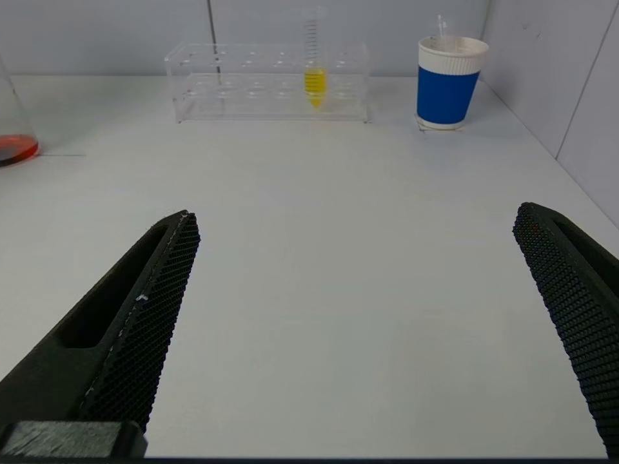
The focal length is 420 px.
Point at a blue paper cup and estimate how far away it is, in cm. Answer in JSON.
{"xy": [451, 55], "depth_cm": 44.1}
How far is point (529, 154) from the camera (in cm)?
45.7
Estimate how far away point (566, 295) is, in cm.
9.8
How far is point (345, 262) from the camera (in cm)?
31.7
